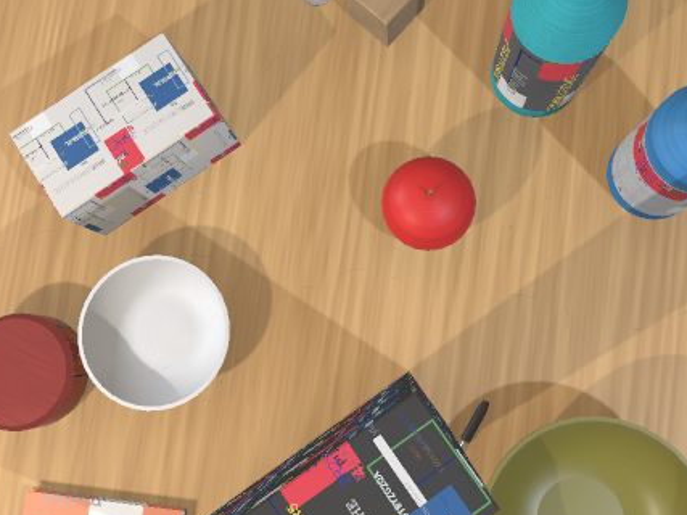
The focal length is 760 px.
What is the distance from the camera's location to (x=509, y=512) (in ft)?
1.766

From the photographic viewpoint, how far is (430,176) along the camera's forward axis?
0.523 m

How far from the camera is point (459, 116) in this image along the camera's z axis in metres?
0.589

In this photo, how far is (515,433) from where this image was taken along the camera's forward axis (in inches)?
21.90

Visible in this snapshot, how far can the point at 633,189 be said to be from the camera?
0.529 m

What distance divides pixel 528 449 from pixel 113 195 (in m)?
0.340

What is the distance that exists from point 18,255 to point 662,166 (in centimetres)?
47.4

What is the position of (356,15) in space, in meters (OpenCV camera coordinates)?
(0.010, -0.189, 0.591)

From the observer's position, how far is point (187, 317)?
1.907 feet

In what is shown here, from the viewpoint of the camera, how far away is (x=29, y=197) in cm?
60.7

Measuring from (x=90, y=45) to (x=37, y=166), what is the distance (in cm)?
14.4

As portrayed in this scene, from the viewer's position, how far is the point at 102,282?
1.848 ft

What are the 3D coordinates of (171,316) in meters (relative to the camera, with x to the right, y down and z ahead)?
(-0.131, 0.044, 0.582)
